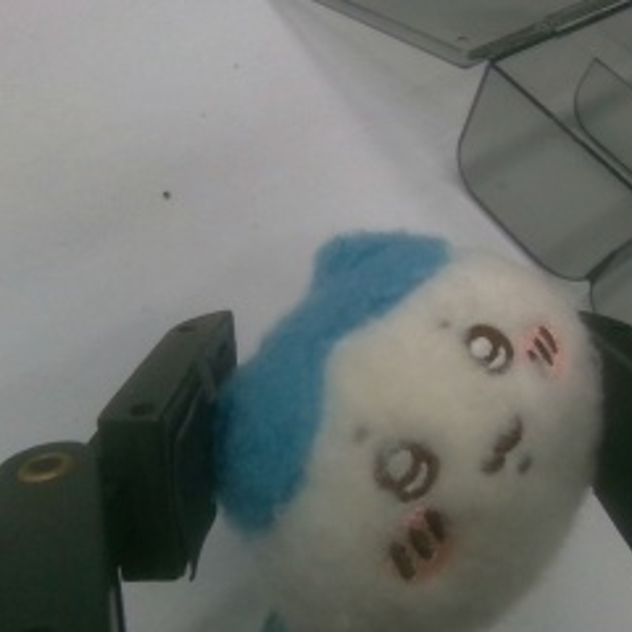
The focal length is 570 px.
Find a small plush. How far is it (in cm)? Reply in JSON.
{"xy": [409, 414], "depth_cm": 6.9}
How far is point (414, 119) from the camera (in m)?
0.204
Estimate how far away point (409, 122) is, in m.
0.203
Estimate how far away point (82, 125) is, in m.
0.181
